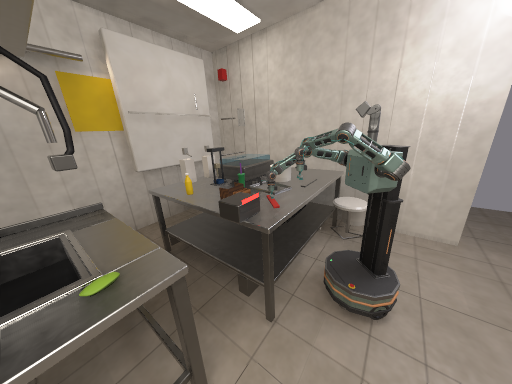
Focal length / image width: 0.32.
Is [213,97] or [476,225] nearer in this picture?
[476,225]

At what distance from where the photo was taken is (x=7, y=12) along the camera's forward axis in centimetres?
118.8

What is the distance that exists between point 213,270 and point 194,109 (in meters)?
2.732

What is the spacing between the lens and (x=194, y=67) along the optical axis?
10.366 ft

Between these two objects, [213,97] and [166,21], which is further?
[213,97]

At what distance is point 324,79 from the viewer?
2572mm

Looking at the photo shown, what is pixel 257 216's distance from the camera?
132.1 cm

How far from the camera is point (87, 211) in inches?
57.48

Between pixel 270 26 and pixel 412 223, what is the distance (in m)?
3.511

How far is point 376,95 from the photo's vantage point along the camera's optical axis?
89.64 inches

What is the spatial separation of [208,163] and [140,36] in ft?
7.057

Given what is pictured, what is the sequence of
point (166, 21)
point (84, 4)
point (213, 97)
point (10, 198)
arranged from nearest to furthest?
point (10, 198), point (84, 4), point (166, 21), point (213, 97)

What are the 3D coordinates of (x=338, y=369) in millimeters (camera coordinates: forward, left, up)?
(1138, -513, -1104)

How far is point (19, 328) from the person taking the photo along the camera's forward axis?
1.887ft

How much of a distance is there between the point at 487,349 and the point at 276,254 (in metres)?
1.491

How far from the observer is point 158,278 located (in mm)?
749

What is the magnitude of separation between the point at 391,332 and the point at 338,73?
284.2 centimetres

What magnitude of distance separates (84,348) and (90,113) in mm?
2511

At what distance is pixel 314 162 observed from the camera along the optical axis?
117.53 inches

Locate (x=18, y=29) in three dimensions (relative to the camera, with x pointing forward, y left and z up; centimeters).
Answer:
(136.9, 177.6, 121.5)

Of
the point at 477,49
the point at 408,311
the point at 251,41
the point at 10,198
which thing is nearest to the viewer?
the point at 408,311

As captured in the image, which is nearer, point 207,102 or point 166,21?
point 166,21

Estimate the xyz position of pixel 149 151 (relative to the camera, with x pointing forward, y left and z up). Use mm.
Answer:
(2789, 1623, 617)
